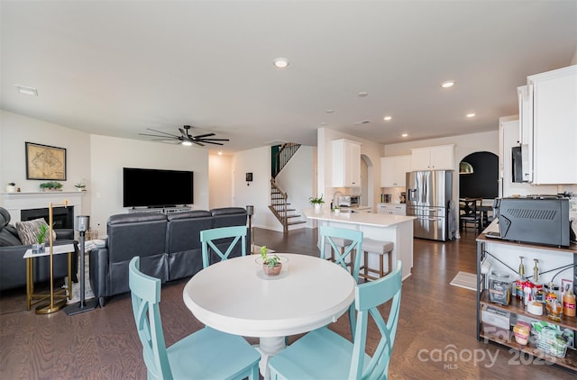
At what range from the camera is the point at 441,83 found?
3084 millimetres

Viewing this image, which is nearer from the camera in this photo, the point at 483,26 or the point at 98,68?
the point at 483,26

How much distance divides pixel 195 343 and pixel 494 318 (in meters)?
2.43

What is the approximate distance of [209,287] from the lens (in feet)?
4.73

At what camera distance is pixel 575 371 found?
5.65 feet

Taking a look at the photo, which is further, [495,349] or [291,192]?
[291,192]

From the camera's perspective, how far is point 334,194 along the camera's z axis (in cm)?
560

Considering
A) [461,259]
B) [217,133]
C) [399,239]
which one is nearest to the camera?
[399,239]

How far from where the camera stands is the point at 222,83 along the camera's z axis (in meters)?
3.08

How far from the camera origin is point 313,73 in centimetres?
279

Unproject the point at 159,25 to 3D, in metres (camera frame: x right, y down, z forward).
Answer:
(-1.05, -1.33, 1.95)

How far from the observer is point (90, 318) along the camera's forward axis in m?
2.51

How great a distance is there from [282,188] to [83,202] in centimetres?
565

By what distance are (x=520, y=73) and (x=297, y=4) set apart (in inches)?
113

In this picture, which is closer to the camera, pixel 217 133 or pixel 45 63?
pixel 45 63

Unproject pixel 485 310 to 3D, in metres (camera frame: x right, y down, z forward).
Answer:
(1.76, 1.07, 2.15)

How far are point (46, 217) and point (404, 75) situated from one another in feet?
22.7

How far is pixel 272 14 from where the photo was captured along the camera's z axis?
72.5 inches

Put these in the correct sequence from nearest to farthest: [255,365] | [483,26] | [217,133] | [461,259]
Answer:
[255,365] < [483,26] < [461,259] < [217,133]

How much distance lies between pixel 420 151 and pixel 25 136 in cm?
862

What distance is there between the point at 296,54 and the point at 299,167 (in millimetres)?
5982

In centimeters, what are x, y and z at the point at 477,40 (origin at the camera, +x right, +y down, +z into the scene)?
(170, -135, 218)

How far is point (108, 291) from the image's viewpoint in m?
2.78
